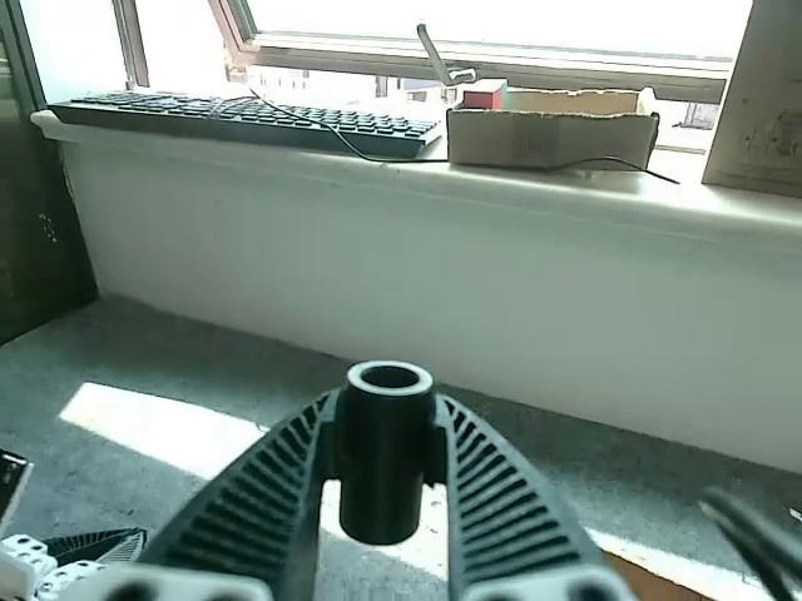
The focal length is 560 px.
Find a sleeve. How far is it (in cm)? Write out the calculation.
Pixel: (387, 457)
Edges: (336, 456), (432, 448)
Apparent size = √((432 − 336)² + (456 − 448)²) = 96 px
Actual size ≈ 1.9 cm
Distance from the camera = focal length × actual size / apparent size = 560 × 1.9 / 96 = 11.1 cm
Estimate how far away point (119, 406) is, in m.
0.601
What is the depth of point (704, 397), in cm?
57.4
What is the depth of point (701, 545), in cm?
47.1
